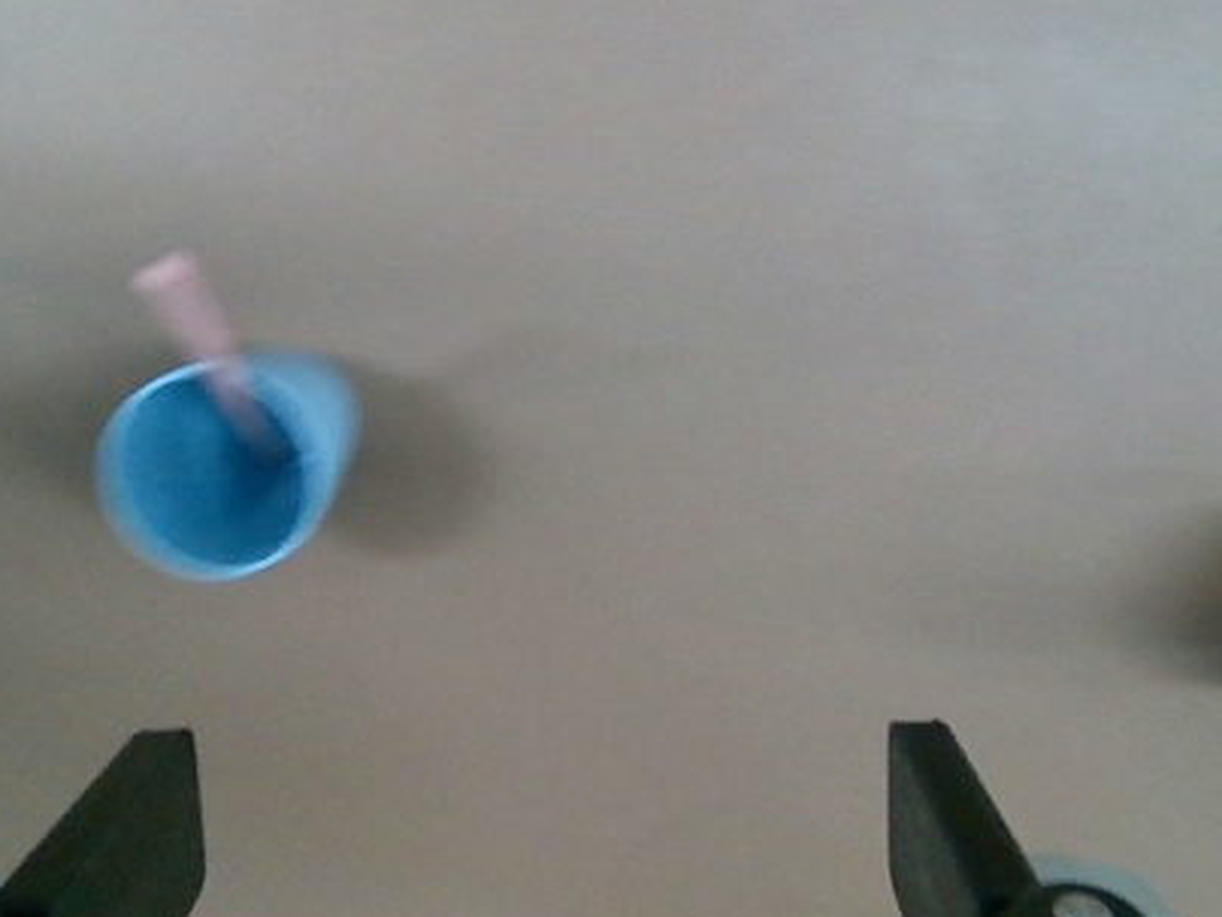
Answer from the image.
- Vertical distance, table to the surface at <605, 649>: 0 mm
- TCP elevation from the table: 353 mm
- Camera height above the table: 506 mm
